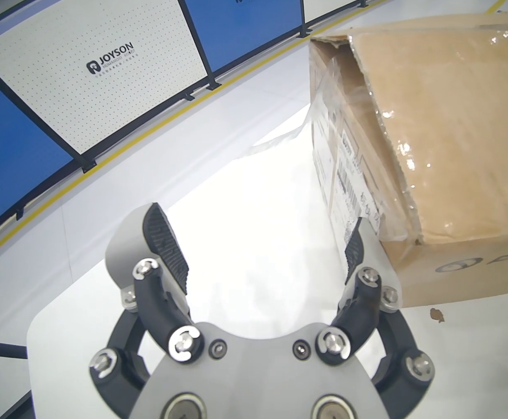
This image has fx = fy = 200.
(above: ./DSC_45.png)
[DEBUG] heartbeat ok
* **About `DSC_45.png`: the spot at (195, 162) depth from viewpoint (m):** 1.493
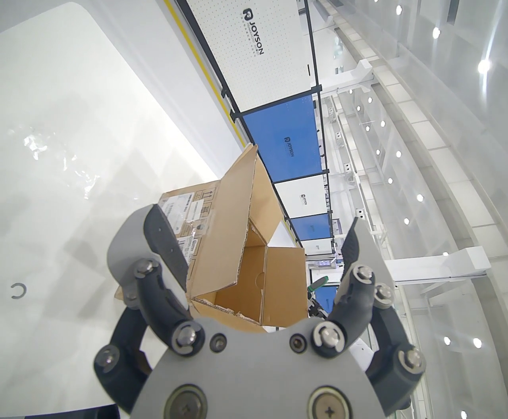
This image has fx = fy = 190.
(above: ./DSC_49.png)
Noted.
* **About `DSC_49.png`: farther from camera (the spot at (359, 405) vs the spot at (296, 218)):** spot at (296, 218)
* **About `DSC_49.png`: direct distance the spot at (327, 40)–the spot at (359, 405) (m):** 9.061
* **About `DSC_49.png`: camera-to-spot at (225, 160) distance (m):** 2.192
